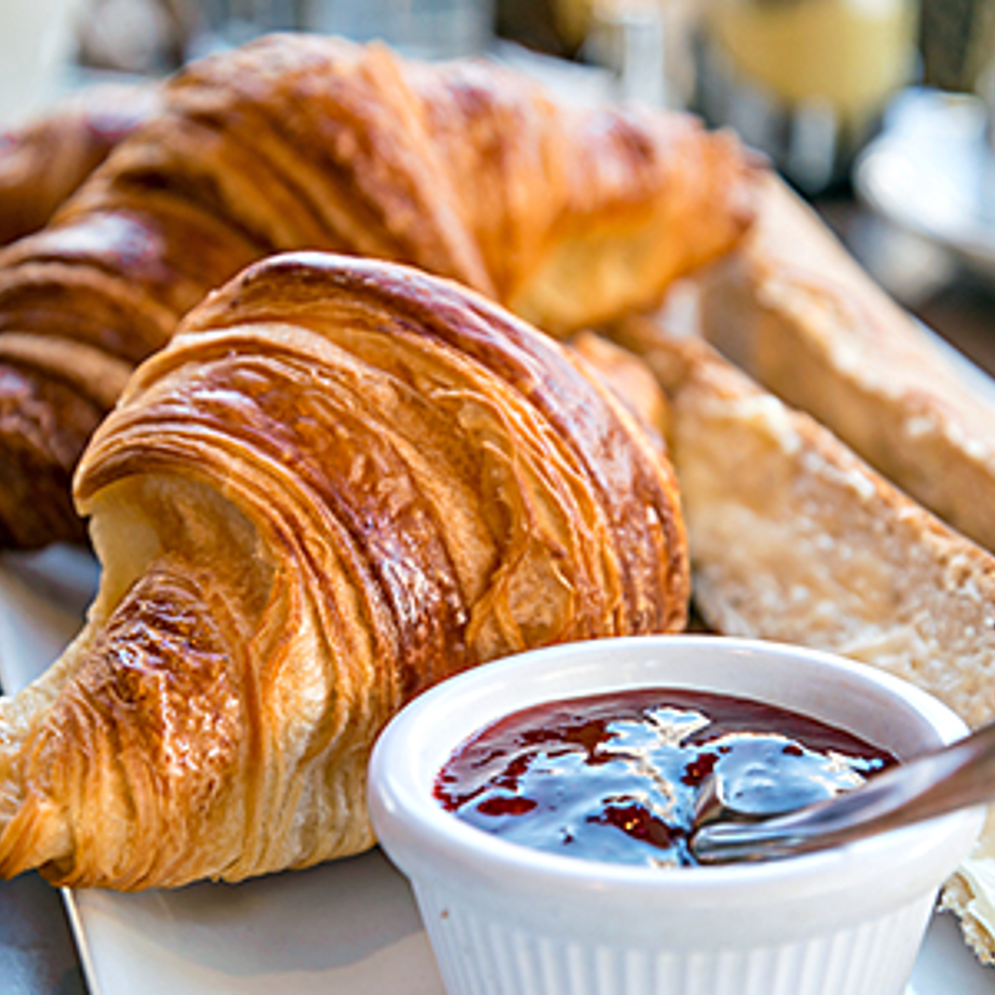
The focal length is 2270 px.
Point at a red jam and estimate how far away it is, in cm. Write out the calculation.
Pixel: (641, 771)
Edge pixels: (436, 791), (893, 757)
Span in pixels = √((893 - 436)² + (791 - 757)²) = 458 px
Actual span ≈ 5.3 cm
Depth = focal length · actual span / span in pixels = 2270 · 5.3 / 458 = 26.3 cm
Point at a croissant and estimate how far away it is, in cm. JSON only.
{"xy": [257, 203], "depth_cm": 38.8}
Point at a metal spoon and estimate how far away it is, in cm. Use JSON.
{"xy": [946, 774], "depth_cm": 23.3}
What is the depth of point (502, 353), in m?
0.306
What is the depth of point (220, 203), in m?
0.390
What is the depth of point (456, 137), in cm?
41.7
